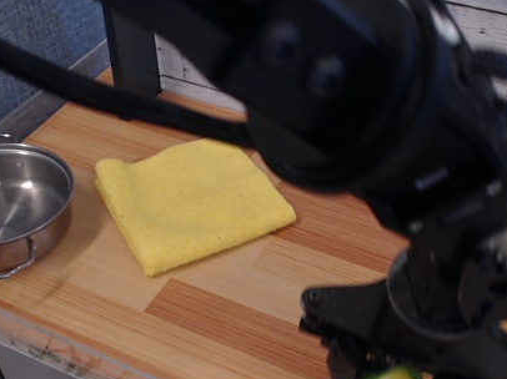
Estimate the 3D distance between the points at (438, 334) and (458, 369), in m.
0.049
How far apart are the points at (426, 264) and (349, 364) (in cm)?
9.0
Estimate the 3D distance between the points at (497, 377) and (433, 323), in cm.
5.8
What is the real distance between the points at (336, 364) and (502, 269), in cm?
13.3
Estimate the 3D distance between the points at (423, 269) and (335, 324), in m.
0.067
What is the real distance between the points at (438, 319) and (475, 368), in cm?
5.4
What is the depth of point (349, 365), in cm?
33.1
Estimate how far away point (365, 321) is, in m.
0.315
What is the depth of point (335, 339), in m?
0.327
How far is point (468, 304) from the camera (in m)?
0.234
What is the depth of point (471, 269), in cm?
21.3
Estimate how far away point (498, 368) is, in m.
0.306
